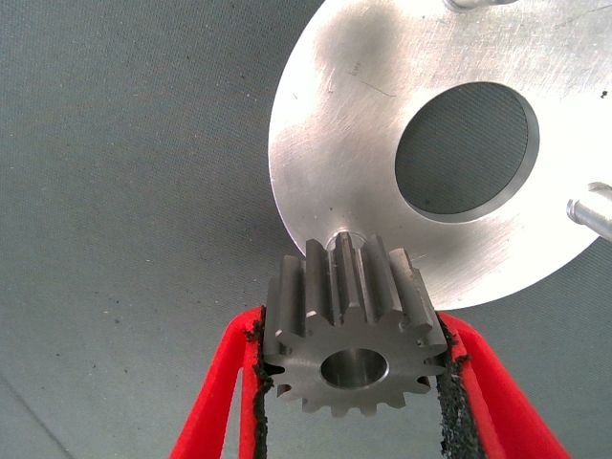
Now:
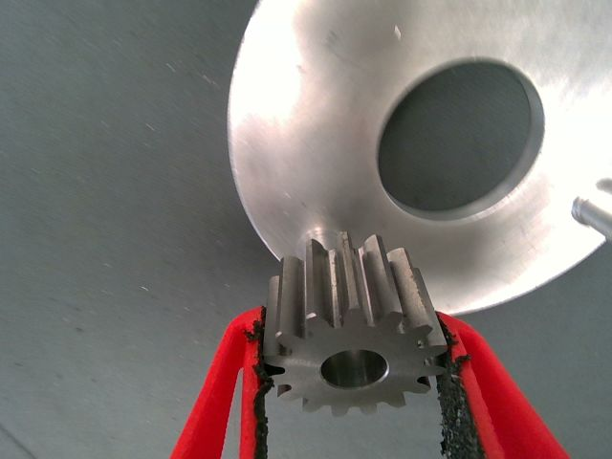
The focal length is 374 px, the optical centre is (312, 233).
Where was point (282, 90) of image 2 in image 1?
[315, 106]
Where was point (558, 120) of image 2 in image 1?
[552, 133]
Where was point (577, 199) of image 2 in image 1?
[570, 201]
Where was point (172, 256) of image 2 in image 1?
[208, 253]
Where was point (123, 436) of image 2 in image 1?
[149, 427]
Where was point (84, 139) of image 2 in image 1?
[139, 147]
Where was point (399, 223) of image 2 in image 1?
[412, 223]
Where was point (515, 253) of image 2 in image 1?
[516, 252]
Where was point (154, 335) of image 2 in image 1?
[186, 327]
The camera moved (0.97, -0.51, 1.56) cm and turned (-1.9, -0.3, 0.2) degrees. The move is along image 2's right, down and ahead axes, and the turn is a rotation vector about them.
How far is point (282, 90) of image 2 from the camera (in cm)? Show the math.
Match in image 1: (315, 106)
Lens distortion: small
With the camera's turn undone = (315, 106) rotated by (1.9, 0.3, -0.2) degrees = (317, 92)
Shift in x = 317 - 282 = 35 px
Pixels from centre = 317 - 312 = 5 px
Depth = (focal length * move right - pixels from centre * move ahead) / shift = (374 * 0.97 - 5 * 1.56) / 35 = (362.78 - 7.8) / 35 = 354.98 / 35 = 10.1 cm
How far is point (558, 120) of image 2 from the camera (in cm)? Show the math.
Match in image 1: (552, 133)
Lens distortion: small
With the camera's turn undone = (552, 133) rotated by (1.9, 0.3, -0.2) degrees = (557, 118)
Shift in y = 118 - 120 = -2 px, too small to triangulate
Depth ~ 11.2 cm
